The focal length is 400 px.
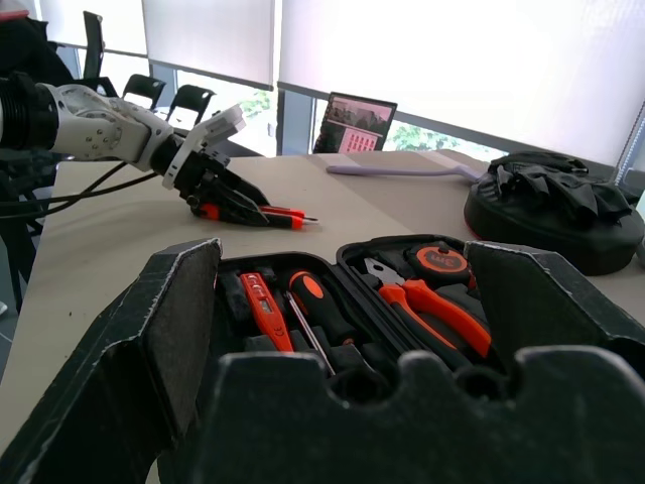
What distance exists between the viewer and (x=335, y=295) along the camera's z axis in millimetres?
305

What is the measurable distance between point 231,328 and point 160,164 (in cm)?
23.1

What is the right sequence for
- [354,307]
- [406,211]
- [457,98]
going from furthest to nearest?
[457,98] > [406,211] > [354,307]

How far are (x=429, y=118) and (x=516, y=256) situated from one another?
109.9 cm

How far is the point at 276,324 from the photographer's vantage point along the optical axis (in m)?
0.262

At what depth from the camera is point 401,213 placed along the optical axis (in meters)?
0.529

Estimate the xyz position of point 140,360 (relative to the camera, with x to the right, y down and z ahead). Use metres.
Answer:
(-0.026, 0.018, 0.058)

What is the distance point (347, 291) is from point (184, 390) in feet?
0.771

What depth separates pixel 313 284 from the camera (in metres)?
0.306

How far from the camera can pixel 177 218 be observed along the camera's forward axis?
1.479ft

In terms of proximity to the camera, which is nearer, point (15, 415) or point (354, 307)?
point (15, 415)

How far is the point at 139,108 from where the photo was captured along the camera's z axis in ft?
1.358

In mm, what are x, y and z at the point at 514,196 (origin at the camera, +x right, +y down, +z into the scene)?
(227, -51, 468)

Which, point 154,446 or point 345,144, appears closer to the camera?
point 154,446

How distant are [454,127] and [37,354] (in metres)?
1.010

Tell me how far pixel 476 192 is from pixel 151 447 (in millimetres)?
496

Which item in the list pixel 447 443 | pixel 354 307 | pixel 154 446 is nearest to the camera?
pixel 447 443

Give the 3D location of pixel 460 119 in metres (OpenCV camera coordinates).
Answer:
(0.356, -0.308, 1.022)

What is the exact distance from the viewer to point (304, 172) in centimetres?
65.6

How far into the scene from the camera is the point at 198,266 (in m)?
0.085

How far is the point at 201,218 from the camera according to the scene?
45.8 cm

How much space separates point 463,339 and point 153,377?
25.0 centimetres

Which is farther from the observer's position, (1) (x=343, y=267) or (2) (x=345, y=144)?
(2) (x=345, y=144)
